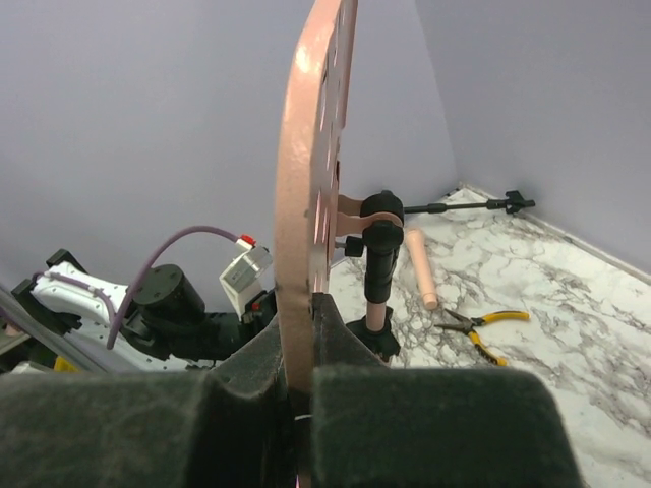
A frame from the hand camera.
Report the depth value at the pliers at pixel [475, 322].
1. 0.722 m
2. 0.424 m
1
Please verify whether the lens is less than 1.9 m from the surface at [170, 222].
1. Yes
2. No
1
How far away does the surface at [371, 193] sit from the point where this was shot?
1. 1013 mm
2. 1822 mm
1
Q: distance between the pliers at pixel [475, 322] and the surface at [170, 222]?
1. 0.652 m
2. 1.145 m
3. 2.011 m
1
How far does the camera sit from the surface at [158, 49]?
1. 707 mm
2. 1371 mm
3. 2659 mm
1
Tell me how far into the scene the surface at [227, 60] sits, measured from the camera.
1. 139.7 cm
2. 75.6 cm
2
